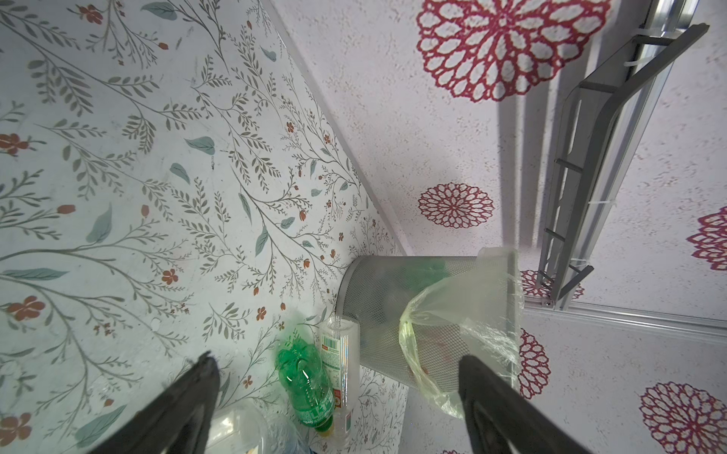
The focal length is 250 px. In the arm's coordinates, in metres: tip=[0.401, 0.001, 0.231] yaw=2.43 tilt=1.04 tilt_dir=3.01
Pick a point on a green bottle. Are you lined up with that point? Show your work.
Green bottle: at (301, 374)
Where the gripper would land if lowered vertically: (126, 292)
Gap right in the image: about 0.179 m
Gap up in the image: about -0.131 m
Image right, in the arm's axes = (cos(yaw), sin(yaw)) = (cos(2.43), sin(2.43)) = (-0.757, 0.653)
Image up, in the arm's axes = (-sin(yaw), cos(yaw)) = (-0.653, -0.757)
Move = gap right * image right + gap up * image up = 0.179 * (-0.757, 0.653) + (-0.131) * (-0.653, -0.757) = (-0.050, 0.216) m
Goal = tip + move = (0.401, 0.001) + (-0.050, 0.216) = (0.351, 0.217) m
Distance to move = sqrt((-0.050)^2 + 0.216^2) = 0.222 m
Lined up (within 0.02 m)? 0.222 >= 0.02, so no
